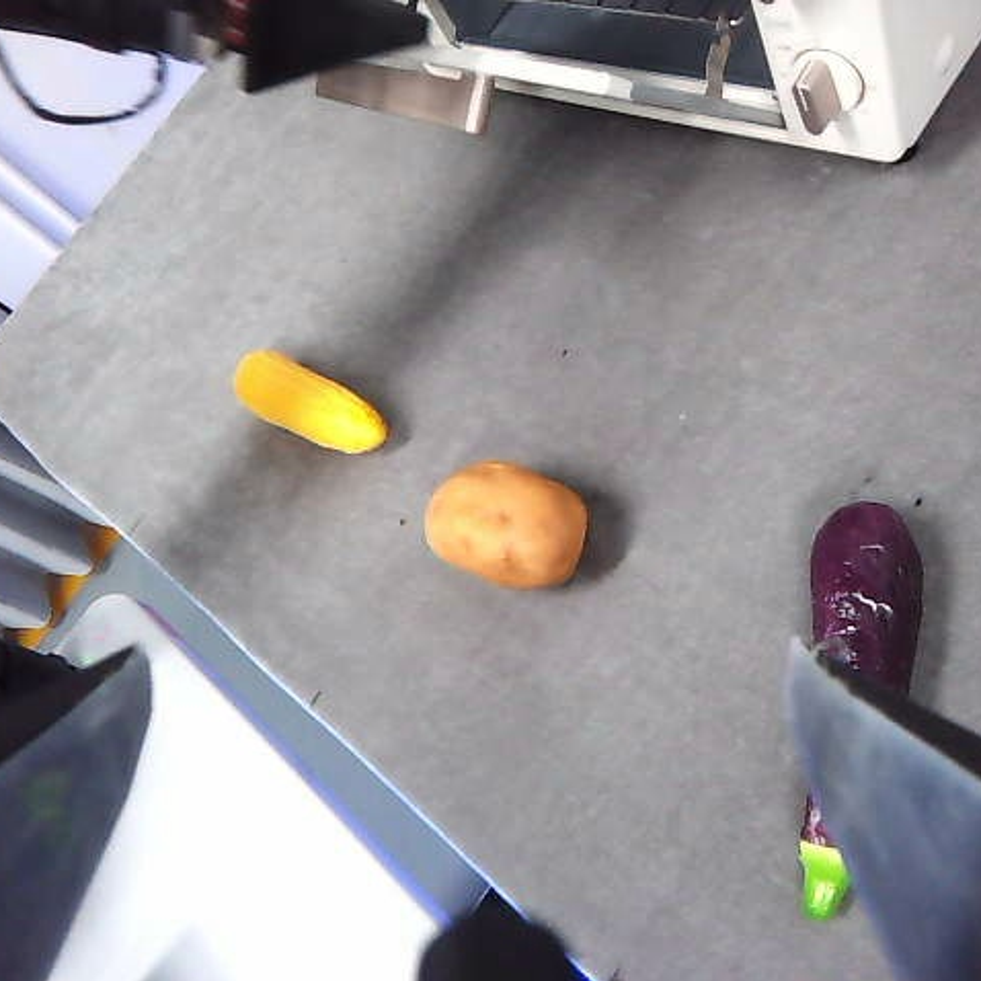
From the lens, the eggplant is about fifteen inches away.
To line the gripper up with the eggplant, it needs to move six inches to the right.
